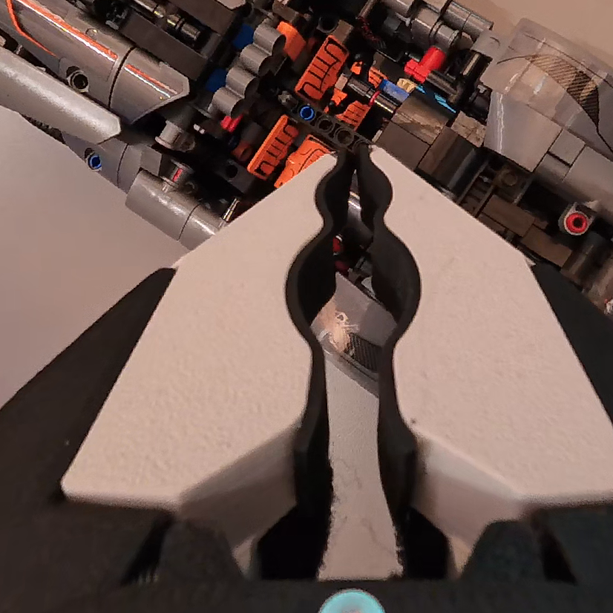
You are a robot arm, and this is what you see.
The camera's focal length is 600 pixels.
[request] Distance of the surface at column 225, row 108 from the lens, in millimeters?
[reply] The range from the camera to the surface at column 225, row 108 is 184mm.
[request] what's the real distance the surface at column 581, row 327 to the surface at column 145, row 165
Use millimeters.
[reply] A straight line from the surface at column 581, row 327 to the surface at column 145, row 165 would be 159mm long.
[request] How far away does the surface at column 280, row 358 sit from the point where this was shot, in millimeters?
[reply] Along the camera's viewing axis, the surface at column 280, row 358 is 82mm out.
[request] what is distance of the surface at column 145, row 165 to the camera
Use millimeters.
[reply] The range from the camera to the surface at column 145, row 165 is 202mm.
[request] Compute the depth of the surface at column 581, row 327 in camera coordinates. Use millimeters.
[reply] The surface at column 581, row 327 sits 82mm from the camera.
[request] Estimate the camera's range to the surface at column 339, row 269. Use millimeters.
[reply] The distance between the lens and the surface at column 339, row 269 is 187mm.
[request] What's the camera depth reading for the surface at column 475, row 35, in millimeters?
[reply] The surface at column 475, row 35 sits 186mm from the camera.
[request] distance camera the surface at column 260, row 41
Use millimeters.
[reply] Relative to the camera, the surface at column 260, row 41 sits at a depth of 180mm.
